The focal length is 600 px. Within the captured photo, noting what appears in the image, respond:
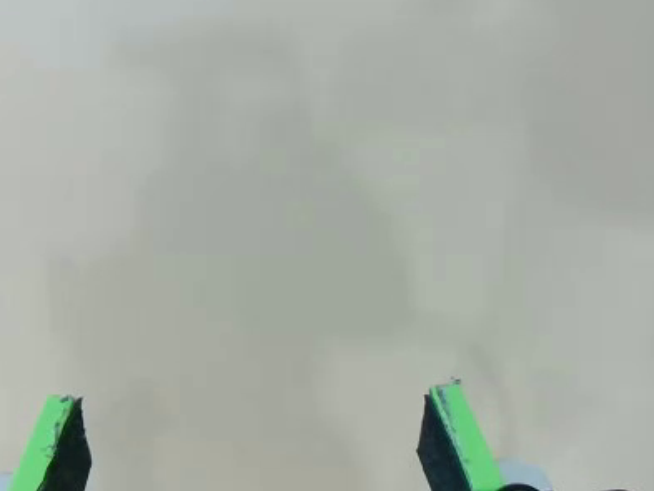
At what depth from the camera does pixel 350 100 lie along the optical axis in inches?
10.47

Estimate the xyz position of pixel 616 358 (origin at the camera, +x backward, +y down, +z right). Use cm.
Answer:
(-25.5, 5.2, 13.5)

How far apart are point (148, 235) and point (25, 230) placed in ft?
0.203

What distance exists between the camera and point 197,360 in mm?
253

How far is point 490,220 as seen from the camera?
0.261 meters

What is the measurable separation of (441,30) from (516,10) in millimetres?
42

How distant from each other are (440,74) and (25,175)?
0.658 feet

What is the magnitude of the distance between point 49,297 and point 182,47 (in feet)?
0.434

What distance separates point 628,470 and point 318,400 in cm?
15.3

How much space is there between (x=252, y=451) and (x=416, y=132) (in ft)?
0.516

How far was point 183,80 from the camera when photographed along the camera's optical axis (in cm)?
26.6

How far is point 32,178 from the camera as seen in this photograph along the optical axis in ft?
0.853

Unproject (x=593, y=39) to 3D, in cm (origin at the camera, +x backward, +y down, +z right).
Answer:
(-27.1, -10.1, 13.6)

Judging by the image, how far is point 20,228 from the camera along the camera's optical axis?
25.7cm

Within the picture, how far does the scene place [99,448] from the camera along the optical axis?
0.247 meters

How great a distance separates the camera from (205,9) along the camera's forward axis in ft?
0.886

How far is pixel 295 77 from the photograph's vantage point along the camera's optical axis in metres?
0.267

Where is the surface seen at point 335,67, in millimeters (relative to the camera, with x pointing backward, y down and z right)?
(-267, -81, 5)
